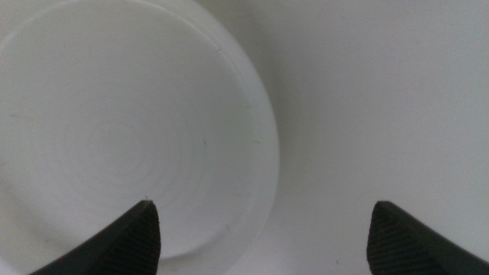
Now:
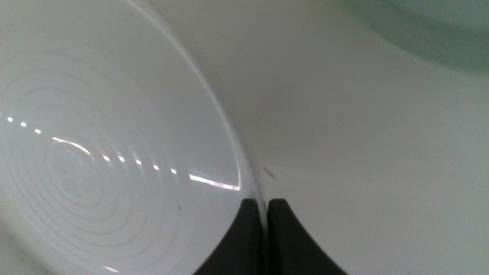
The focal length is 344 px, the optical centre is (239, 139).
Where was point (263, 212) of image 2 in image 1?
on the gripper
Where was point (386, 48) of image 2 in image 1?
out of view
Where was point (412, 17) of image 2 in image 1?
out of view
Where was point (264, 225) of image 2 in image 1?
on the gripper
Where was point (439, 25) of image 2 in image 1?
out of view
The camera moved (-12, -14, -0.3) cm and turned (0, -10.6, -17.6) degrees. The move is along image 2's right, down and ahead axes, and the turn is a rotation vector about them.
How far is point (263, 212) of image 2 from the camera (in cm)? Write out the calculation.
Same point in image 1: it moves with the camera, so can't triangulate
Estimated depth ≈ 11.9 cm
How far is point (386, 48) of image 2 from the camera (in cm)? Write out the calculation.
Same point in image 1: out of view, so can't triangulate
Estimated depth ≈ 17.9 cm
